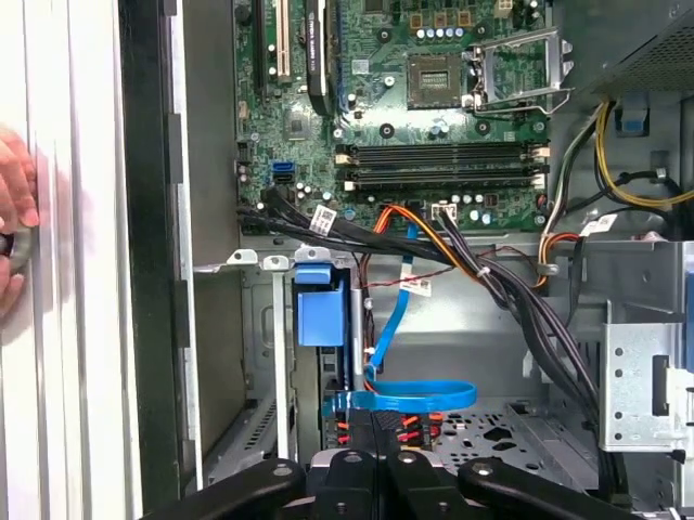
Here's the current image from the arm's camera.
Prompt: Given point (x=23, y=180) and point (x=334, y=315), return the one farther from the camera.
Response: point (x=23, y=180)

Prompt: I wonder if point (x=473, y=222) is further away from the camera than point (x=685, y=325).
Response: Yep.

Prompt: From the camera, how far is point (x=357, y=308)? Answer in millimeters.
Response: 218

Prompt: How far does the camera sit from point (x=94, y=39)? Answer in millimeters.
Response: 372

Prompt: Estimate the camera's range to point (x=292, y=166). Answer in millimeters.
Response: 341

